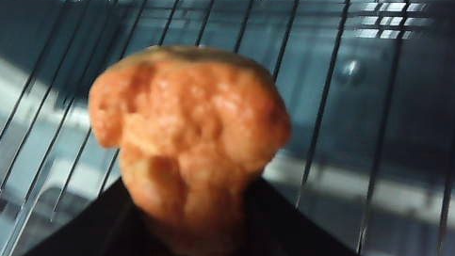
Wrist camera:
Prompt: Does the golden-orange bread located at (195, 116) stretch wider than 6 centimeters?
[A] Yes
[B] No
Response: [B] No

Prompt: What's the camera depth reading for the golden-orange bread located at (195, 116)?
[A] 1.8 centimeters
[B] 19.2 centimeters
[C] 8.8 centimeters
[D] 4.0 centimeters
Response: [C] 8.8 centimeters

